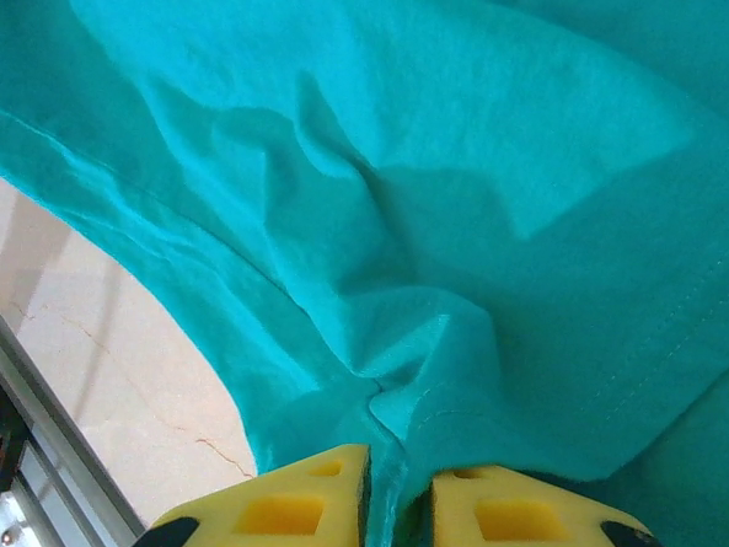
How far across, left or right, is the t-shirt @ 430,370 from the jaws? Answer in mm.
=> The arm's lateral step to align the jaws with the t-shirt @ 430,370 is 8 mm right.
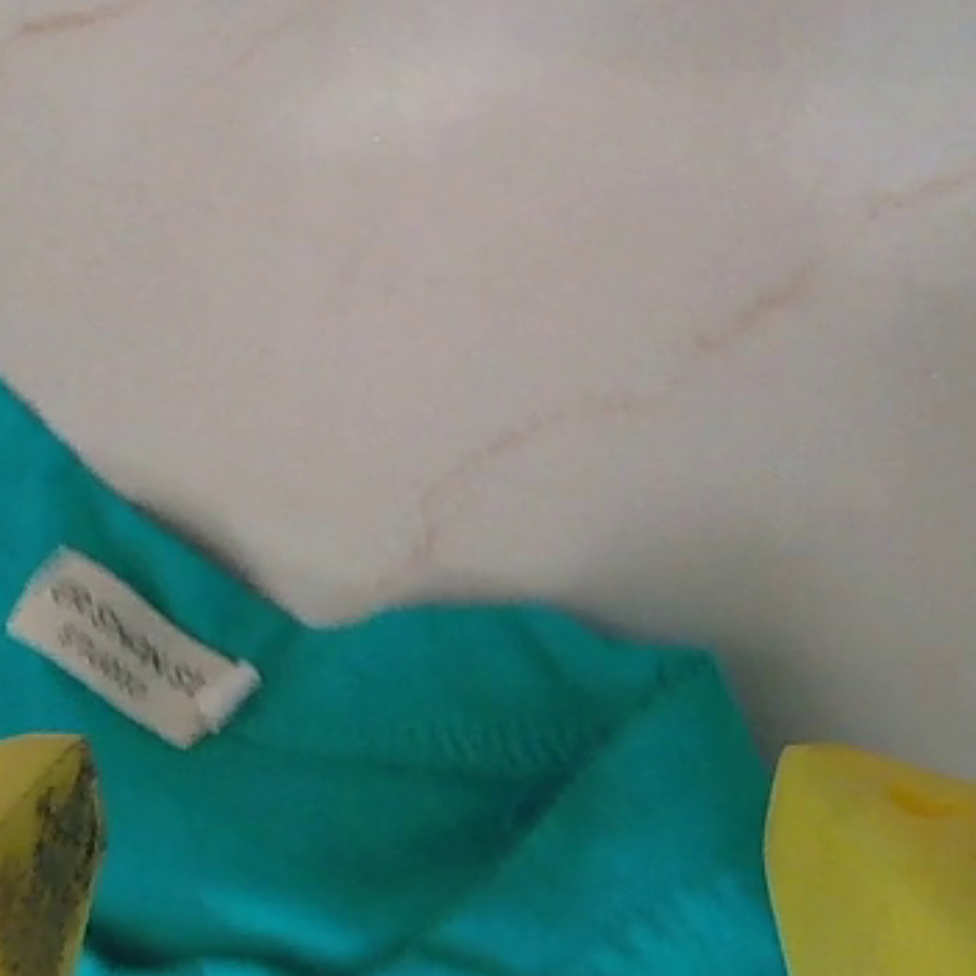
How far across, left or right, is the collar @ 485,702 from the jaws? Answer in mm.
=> The arm's lateral step to align the jaws with the collar @ 485,702 is 7 mm right.
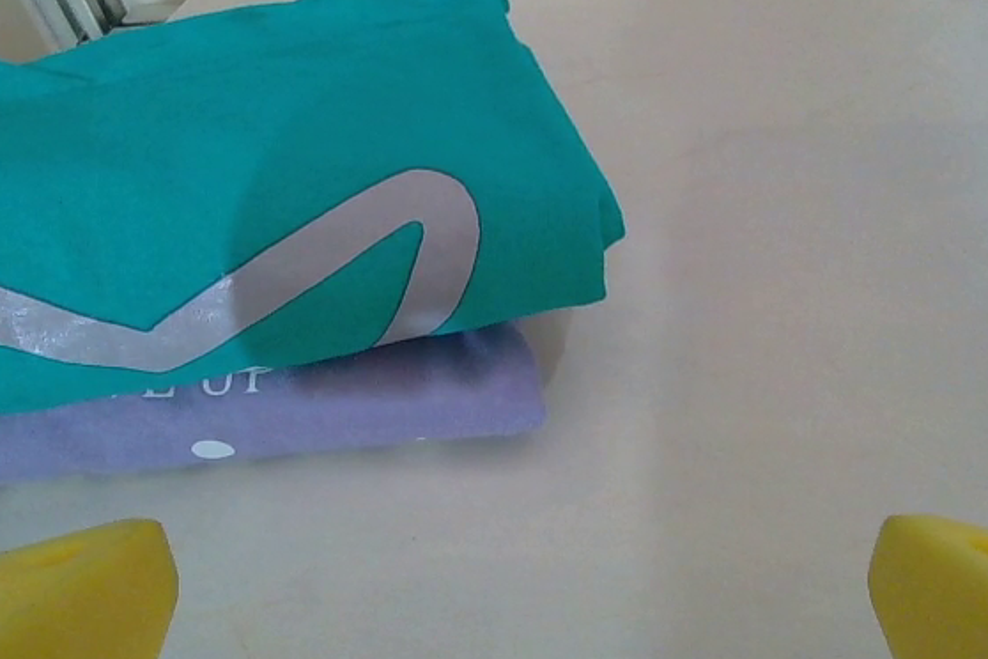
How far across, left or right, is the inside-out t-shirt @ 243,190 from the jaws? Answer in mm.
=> The arm's lateral step to align the jaws with the inside-out t-shirt @ 243,190 is 58 mm left.
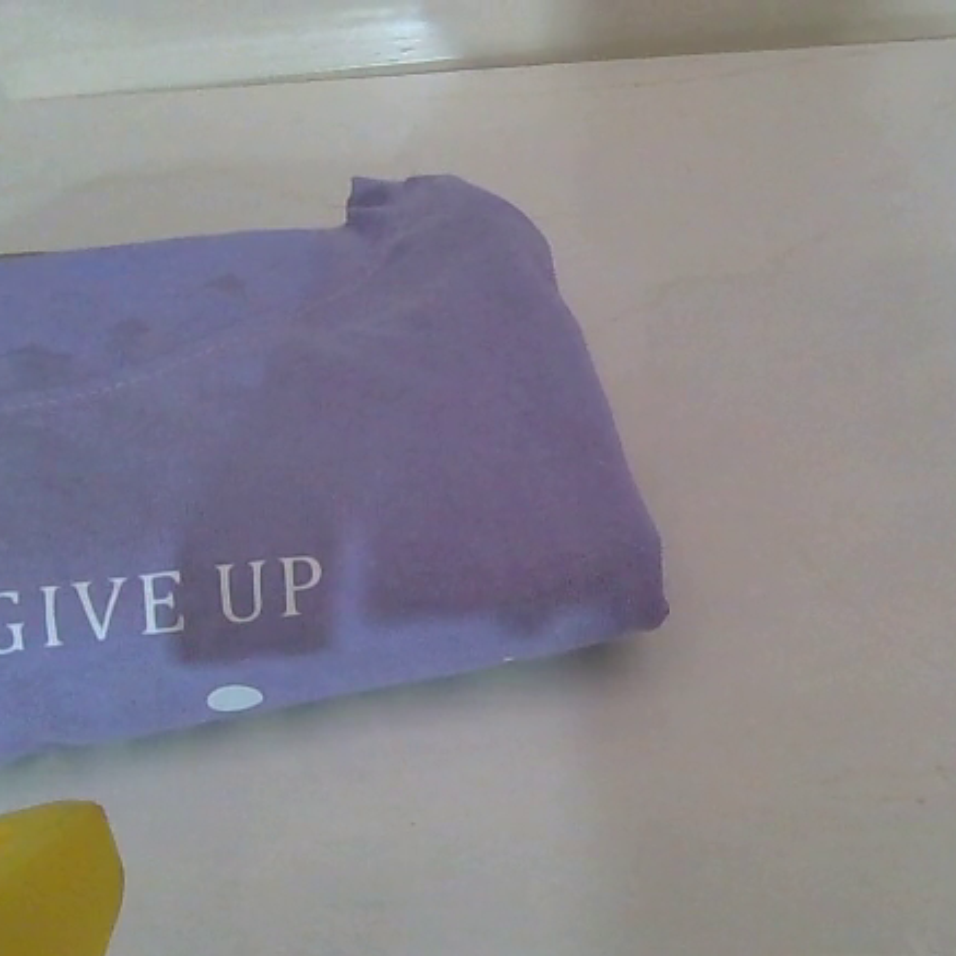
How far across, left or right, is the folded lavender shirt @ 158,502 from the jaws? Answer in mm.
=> The arm's lateral step to align the jaws with the folded lavender shirt is 75 mm left.
